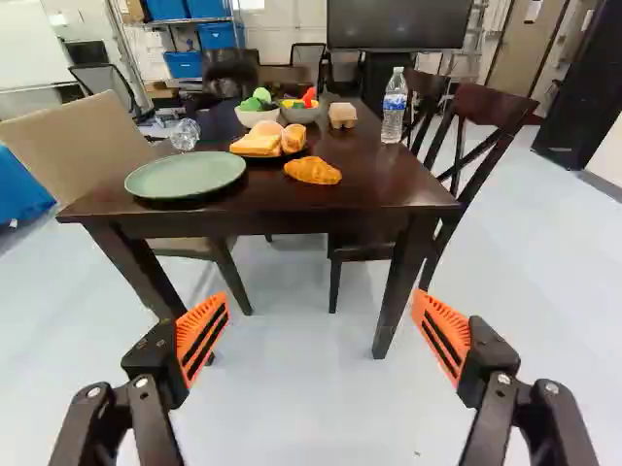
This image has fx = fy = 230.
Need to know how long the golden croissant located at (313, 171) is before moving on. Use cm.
13.3 cm
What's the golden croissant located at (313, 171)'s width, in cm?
6.5 cm
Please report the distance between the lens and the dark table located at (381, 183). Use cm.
52.3 cm
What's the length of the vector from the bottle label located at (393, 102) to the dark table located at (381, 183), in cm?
30.6 cm
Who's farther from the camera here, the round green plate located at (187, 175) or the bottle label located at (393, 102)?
the bottle label
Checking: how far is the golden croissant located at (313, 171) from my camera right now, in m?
0.503 m
